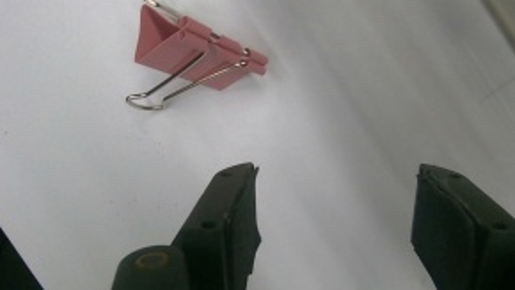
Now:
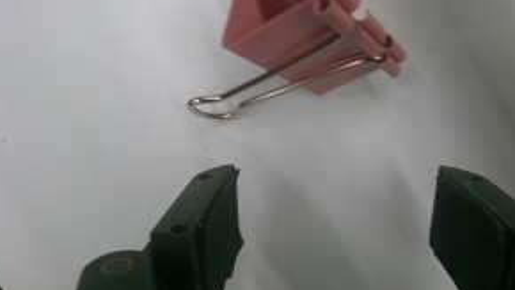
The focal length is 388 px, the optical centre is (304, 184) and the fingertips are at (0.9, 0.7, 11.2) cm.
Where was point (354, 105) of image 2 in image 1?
[244, 97]
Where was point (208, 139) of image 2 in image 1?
[148, 125]
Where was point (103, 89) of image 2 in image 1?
[69, 91]
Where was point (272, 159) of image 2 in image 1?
[198, 141]
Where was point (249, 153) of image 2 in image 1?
[180, 137]
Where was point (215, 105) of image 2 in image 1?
[146, 100]
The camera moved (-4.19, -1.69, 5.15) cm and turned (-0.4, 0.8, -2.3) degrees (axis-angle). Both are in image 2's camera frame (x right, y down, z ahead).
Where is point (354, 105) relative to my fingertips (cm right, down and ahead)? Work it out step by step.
Same point in image 1: (244, 97)
Lens distortion: small
Corrected for the turn = (244, 97) rotated by (0.4, -0.8, 2.3) degrees = (242, 91)
Shift in x = 242 - 354 = -112 px
Pixels from centre = 242 - 304 = -62 px
Depth = (focal length × move right - pixels from centre × move ahead) / shift = (388 × (-4.19) - (-62) × 5.15) / (-112) = (-1625.72 - (-319.3)) / (-112) = -1306.42 / (-112) = 11.7 cm
Right of the camera = (x - centre x) × depth / focal length = (354 - 304) × 11.7 / 388 = 1.5 cm
Down from the camera = (y - centre y) × depth / focal length = (105 - 184) × 11.7 / 388 = -2.4 cm
Offset = (right, down, depth) - fingertips = (1.5, -2.4, 11.7) - (0.9, 0.7, 11.2) = (0.6, -3.1, 0.5) cm
Between the fingers? no
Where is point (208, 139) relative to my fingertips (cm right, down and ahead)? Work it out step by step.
Same point in image 1: (148, 125)
Lens distortion: small
Corrected for the turn = (148, 125) rotated by (0.4, -0.8, 2.3) degrees = (144, 116)
Shift in x = 144 - 208 = -64 px
Pixels from centre = 144 - 304 = -160 px
Depth = (focal length × move right - pixels from centre × move ahead) / shift = (388 × (-4.19) - (-160) × 5.15) / (-64) = (-1625.72 - (-824)) / (-64) = -801.72 / (-64) = 12.5 cm
Right of the camera = (x - centre x) × depth / focal length = (208 - 304) × 12.5 / 388 = -3.1 cm
Down from the camera = (y - centre y) × depth / focal length = (139 - 184) × 12.5 / 388 = -1.4 cm
Offset = (right, down, depth) - fingertips = (-3.1, -1.4, 12.5) - (0.9, 0.7, 11.2) = (-4.0, -2.1, 1.3) cm
Between the fingers? no
